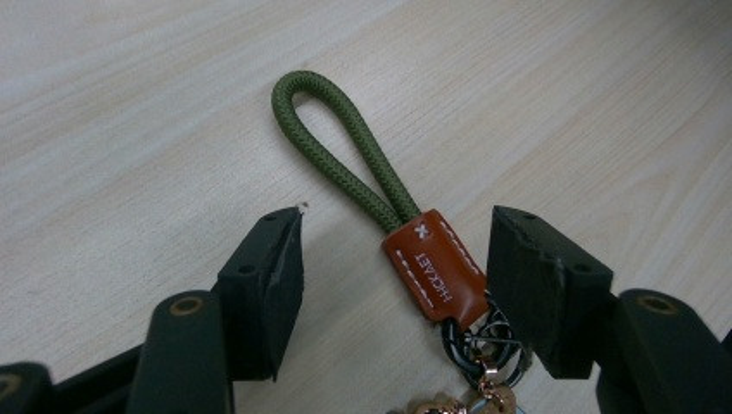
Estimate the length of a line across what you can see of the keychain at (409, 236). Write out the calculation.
Actual size ≈ 12.9 cm
Edges: (289, 74), (517, 382)
Apparent size = √((517 − 289)² + (382 − 74)²) = 383 px
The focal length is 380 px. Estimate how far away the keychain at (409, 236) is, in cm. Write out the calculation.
Depth = focal length × actual size / apparent size = 380 × 12.9 / 383 = 12.8 cm
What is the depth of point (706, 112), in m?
0.176
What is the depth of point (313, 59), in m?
0.142
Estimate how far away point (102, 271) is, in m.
0.114
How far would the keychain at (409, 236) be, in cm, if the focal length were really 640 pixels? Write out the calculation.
Depth = focal length × actual size / apparent size = 640 × 12.9 / 383 = 21.6 cm
